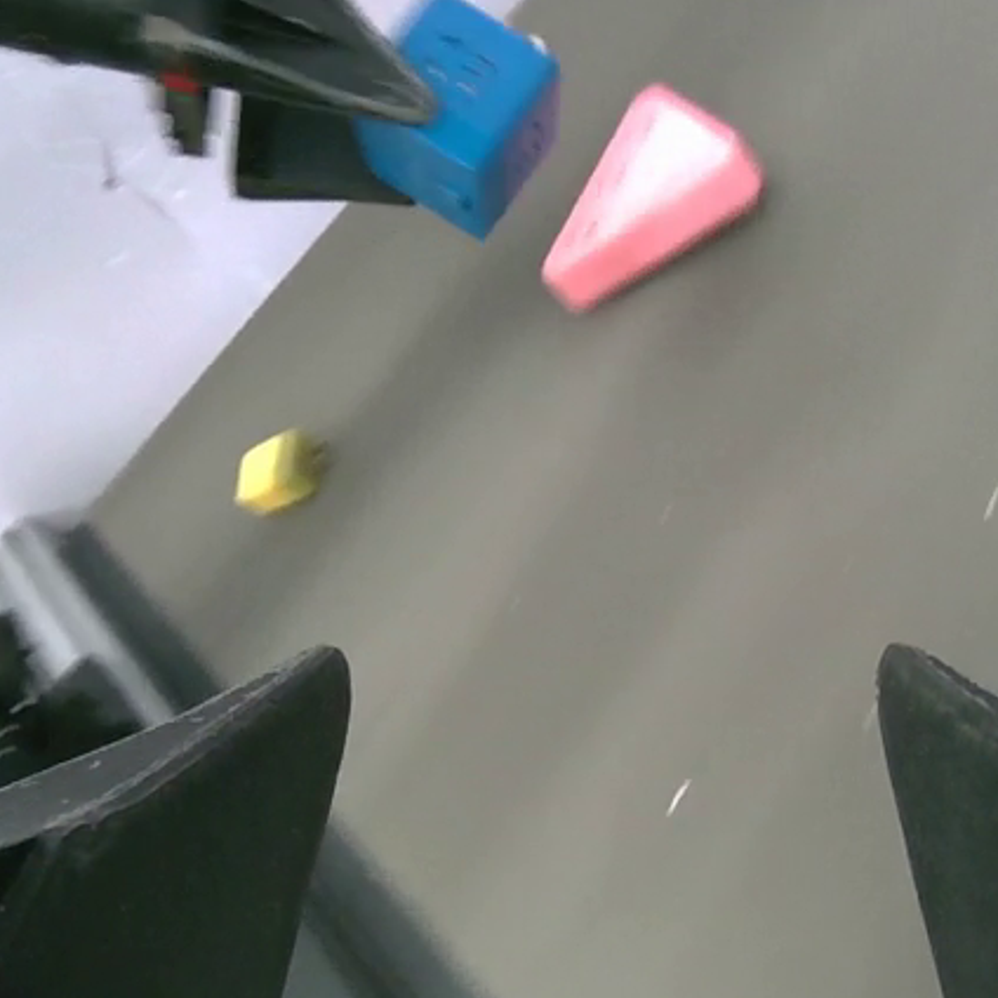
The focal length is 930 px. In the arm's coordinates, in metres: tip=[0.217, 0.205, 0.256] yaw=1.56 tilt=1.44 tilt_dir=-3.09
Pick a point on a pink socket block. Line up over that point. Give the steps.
Pink socket block: at (674, 180)
Where the gripper would land: (902, 916)
Error right in the image ≈ -0.057 m
Error up in the image ≈ 0.385 m
Image right, in the arm's axes = (cos(yaw), sin(yaw)) = (cos(1.56), sin(1.56)) = (0.011, 1.000)
Image up, in the arm's axes = (-sin(yaw), cos(yaw)) = (-1.000, 0.011)
Move = error right * image right + error up * image up = -0.057 * (0.011, 1.000) + 0.385 * (-1.000, 0.011) = (-0.386, -0.053) m
Target = tip + move = (0.217, 0.205) + (-0.386, -0.053) = (-0.169, 0.152) m
Length of the move = sqrt((-0.386)^2 + (-0.053)^2) = 0.390 m
Lined up before the move (within 0.02 m)? 0.390 >= 0.02, so no
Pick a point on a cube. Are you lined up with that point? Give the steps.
Cube: at (464, 163)
Where the gripper would land: (902, 916)
Error right in the image ≈ -0.093 m
Error up in the image ≈ 0.251 m
Image right, in the arm's axes = (cos(yaw), sin(yaw)) = (cos(1.56), sin(1.56)) = (0.011, 1.000)
Image up, in the arm's axes = (-sin(yaw), cos(yaw)) = (-1.000, 0.011)
Move = error right * image right + error up * image up = -0.093 * (0.011, 1.000) + 0.251 * (-1.000, 0.011) = (-0.252, -0.090) m
Target = tip + move = (0.217, 0.205) + (-0.252, -0.090) = (-0.035, 0.115) m
Length of the move = sqrt((-0.252)^2 + (-0.090)^2) = 0.268 m
Lined up (within 0.02 m)? 0.268 >= 0.02, so no
